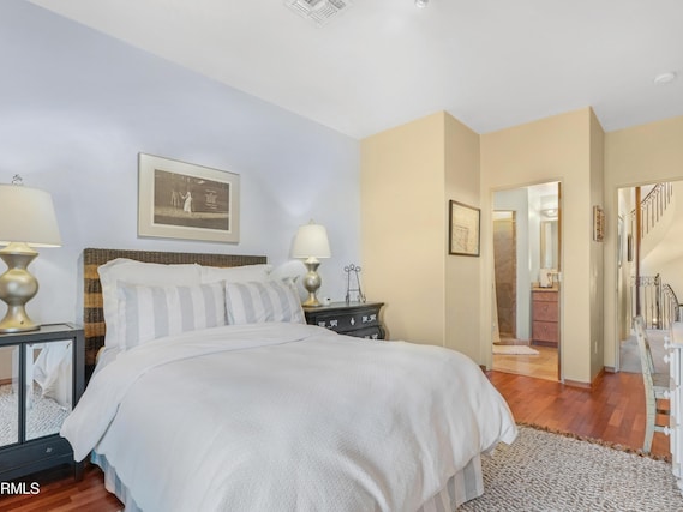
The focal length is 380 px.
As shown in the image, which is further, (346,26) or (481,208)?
(481,208)

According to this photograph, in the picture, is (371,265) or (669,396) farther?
(371,265)

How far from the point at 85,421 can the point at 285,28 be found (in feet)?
8.19

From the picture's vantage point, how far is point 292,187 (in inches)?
145

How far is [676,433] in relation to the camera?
1.92m

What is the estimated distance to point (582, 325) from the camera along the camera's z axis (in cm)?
374

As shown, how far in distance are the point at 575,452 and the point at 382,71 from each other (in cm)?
298

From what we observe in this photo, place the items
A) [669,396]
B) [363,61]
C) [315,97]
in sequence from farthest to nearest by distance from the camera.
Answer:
[315,97], [363,61], [669,396]

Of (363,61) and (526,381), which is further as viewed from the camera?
(526,381)

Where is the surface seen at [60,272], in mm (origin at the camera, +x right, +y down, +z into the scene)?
(-1722, 102, 2285)

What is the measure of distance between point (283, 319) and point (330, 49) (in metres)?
1.94

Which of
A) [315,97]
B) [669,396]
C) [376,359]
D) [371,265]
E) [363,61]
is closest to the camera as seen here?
[376,359]

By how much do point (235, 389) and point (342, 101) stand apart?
9.67 ft

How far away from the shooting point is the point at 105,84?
2484 mm

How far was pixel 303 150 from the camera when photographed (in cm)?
380

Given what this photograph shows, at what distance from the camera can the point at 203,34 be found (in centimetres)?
252

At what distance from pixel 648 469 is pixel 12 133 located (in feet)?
13.3

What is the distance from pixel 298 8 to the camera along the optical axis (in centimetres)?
225

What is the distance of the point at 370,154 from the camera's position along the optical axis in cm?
443

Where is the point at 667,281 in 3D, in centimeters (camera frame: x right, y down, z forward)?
(673, 52, 783)

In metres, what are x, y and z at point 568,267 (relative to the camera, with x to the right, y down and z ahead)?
(2.30, 0.12, 3.84)

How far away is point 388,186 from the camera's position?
4229 millimetres

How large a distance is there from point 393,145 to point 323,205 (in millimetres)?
1047
